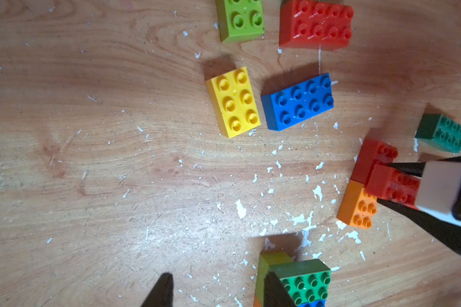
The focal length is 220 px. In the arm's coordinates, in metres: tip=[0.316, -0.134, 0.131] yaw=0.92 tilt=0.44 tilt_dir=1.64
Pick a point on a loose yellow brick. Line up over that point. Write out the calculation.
Loose yellow brick: pixel (233, 103)
Spot straight below the gripper: (176, 196)
Offset right in the picture ~ 0.045 m
Offset up in the picture ~ 0.077 m
Picture right, in the arm's axes = (cos(yaw), sin(yaw)) = (cos(0.92), sin(0.92)) = (0.606, 0.796)
Picture up, in the arm's axes = (-sin(yaw), cos(yaw)) = (-0.796, 0.606)
Move = offset right * picture right + offset up * picture up = 0.045 * (0.606, 0.796) + 0.077 * (-0.796, 0.606) = (-0.034, 0.082) m
Goal = tip + move = (0.316, -0.134) + (-0.034, 0.082) = (0.282, -0.052) m
Length of the move = sqrt((-0.034)**2 + 0.082**2) = 0.089 m
Lined up before the move (within 0.02 m)? 0.089 >= 0.02, so no
